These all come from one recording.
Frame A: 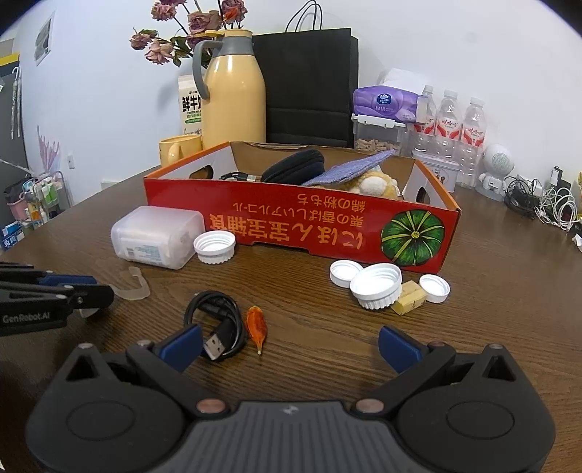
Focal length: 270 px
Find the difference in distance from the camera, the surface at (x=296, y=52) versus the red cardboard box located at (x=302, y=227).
22.2 centimetres
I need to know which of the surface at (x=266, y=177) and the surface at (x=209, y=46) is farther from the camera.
the surface at (x=209, y=46)
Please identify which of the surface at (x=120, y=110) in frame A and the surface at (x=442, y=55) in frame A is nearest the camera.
the surface at (x=442, y=55) in frame A
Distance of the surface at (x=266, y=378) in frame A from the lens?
15.3 centimetres
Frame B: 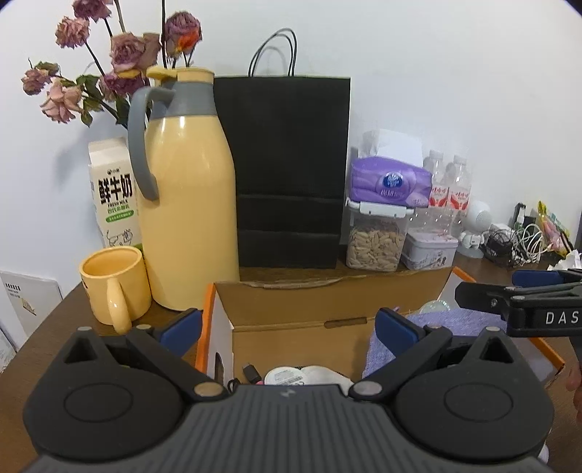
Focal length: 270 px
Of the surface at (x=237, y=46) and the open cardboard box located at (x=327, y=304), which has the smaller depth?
the open cardboard box located at (x=327, y=304)
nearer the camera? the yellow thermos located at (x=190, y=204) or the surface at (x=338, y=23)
the yellow thermos located at (x=190, y=204)
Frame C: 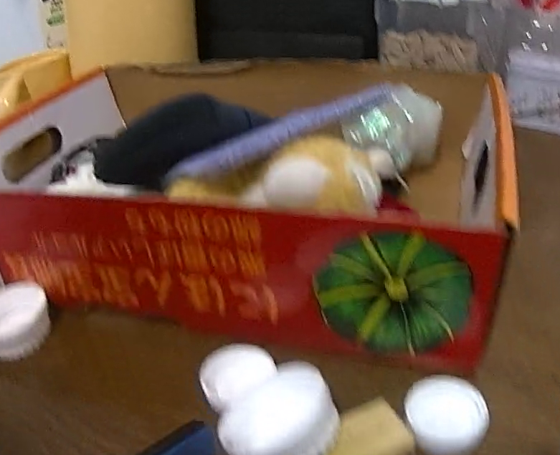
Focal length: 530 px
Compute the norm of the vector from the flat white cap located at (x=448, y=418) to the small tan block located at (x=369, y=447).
3.1 centimetres
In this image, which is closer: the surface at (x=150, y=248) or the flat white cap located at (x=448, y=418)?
the flat white cap located at (x=448, y=418)
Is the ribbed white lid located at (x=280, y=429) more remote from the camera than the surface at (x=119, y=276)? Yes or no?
no
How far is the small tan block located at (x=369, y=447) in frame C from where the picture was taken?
16.2 centimetres
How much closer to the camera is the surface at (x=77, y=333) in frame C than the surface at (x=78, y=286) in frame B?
11.8 centimetres
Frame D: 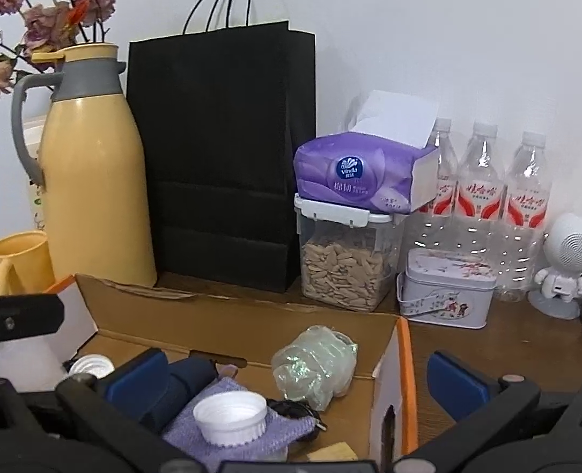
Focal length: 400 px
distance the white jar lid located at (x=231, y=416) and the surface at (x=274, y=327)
14.4 centimetres
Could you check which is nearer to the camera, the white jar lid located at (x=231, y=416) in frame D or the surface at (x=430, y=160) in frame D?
the white jar lid located at (x=231, y=416) in frame D
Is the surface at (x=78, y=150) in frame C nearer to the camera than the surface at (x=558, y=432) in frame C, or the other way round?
the surface at (x=558, y=432) in frame C
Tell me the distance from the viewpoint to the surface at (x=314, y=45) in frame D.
49.1 centimetres
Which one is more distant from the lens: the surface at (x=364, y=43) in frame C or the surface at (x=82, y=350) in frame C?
the surface at (x=364, y=43) in frame C
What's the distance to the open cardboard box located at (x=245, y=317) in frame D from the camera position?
34.2 centimetres
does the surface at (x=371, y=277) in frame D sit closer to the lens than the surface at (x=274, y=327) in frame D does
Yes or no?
no
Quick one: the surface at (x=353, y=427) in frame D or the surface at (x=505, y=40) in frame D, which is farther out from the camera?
the surface at (x=505, y=40) in frame D
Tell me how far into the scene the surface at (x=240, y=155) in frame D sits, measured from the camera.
47.1 centimetres
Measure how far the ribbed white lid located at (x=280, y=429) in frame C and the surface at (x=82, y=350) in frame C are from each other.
12.2 centimetres
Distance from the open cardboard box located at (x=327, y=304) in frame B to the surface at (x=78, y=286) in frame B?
41.5 centimetres
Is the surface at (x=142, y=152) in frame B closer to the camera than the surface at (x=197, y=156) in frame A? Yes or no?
yes
